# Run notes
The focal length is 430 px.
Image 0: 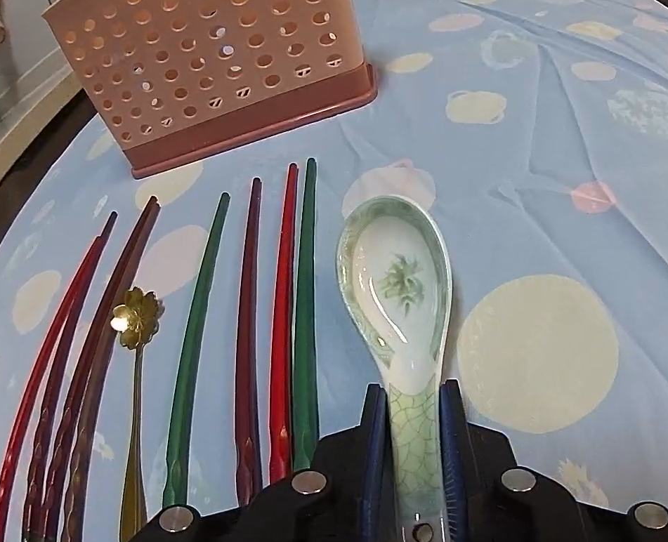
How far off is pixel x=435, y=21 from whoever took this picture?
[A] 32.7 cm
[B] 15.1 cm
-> [A] 32.7 cm
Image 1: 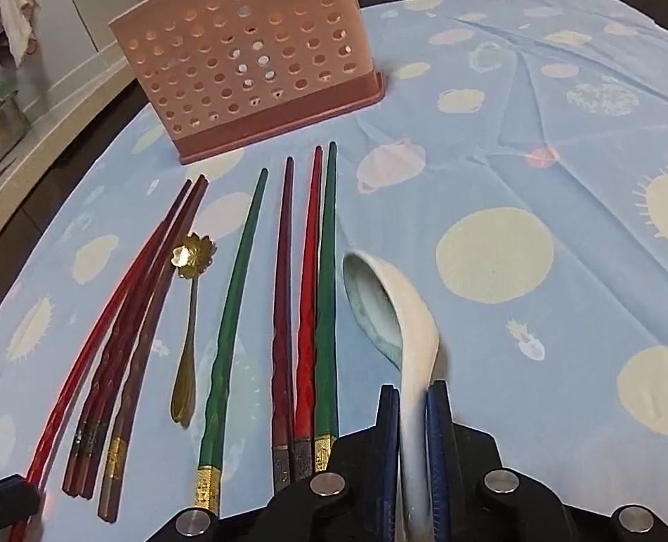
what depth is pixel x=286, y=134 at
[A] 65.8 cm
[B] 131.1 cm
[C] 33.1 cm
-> [C] 33.1 cm
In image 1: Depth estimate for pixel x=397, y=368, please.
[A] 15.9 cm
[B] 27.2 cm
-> [A] 15.9 cm
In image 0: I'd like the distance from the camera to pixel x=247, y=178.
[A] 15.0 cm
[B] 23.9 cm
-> [B] 23.9 cm
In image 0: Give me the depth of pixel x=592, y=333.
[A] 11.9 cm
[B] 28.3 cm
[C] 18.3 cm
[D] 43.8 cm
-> [A] 11.9 cm
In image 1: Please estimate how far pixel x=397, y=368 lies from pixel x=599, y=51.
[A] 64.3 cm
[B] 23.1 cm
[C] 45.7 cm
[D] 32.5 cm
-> [D] 32.5 cm
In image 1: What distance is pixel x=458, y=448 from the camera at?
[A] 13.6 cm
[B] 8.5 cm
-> [B] 8.5 cm
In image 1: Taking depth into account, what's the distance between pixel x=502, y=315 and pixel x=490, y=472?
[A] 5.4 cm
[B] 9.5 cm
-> [B] 9.5 cm
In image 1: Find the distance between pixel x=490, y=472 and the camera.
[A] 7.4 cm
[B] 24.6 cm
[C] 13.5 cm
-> [A] 7.4 cm
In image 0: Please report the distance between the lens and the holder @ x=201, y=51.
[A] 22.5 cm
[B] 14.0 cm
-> [A] 22.5 cm
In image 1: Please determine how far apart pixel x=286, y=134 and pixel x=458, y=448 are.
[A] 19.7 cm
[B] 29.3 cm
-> [B] 29.3 cm
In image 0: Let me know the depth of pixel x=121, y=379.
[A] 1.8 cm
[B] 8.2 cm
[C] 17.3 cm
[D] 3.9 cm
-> [C] 17.3 cm
